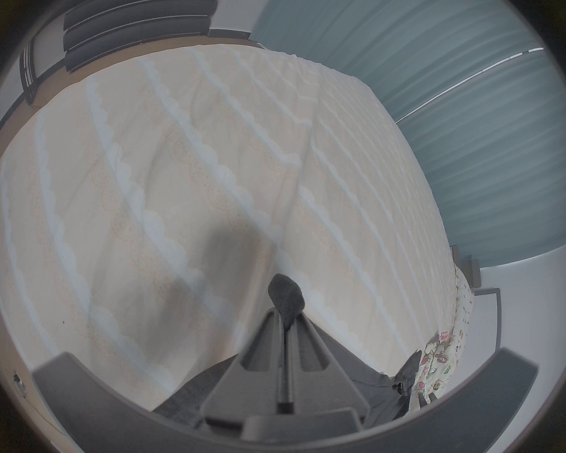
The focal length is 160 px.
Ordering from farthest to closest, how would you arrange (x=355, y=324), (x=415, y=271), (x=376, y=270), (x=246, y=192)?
(x=415, y=271) > (x=376, y=270) > (x=355, y=324) > (x=246, y=192)

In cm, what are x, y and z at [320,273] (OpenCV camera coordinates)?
(4.1, 5.1, 16.2)

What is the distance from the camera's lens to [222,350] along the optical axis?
0.325ft

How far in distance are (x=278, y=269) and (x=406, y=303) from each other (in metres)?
0.319

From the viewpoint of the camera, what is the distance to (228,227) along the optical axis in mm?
129

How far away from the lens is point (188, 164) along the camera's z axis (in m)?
0.123

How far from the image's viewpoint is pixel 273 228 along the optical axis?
0.148 m

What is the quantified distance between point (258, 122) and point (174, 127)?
0.325 ft

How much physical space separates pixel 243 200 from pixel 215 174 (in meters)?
0.036

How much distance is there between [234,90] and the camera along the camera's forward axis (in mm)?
171

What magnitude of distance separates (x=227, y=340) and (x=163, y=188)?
133 millimetres

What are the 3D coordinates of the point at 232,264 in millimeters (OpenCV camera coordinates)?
(-41, 31, 123)

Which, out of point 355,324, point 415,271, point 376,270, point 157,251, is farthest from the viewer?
point 415,271

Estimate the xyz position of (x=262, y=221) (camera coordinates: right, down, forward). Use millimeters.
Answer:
(-19, -5, 145)

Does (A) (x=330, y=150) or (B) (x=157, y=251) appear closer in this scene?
(B) (x=157, y=251)

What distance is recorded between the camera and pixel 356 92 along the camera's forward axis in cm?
47.7

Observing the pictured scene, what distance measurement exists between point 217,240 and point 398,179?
488 mm

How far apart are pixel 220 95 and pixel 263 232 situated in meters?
0.184

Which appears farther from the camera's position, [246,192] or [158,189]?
[246,192]

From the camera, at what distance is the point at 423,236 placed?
412 mm

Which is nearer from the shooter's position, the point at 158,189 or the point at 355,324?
the point at 158,189

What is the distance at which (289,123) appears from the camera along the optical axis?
0.201 metres

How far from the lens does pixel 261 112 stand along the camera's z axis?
0.600ft
